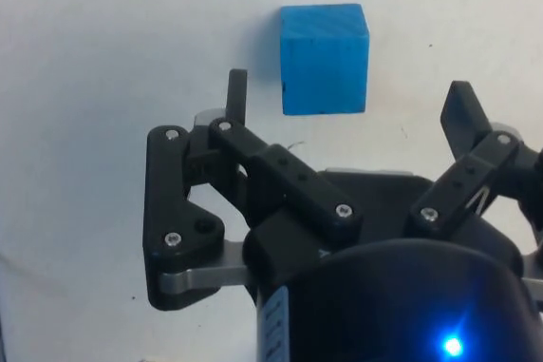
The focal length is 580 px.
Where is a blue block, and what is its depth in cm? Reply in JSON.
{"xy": [324, 58], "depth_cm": 32.3}
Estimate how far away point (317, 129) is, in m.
0.408
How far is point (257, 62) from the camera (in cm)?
37.9
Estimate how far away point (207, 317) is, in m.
0.529
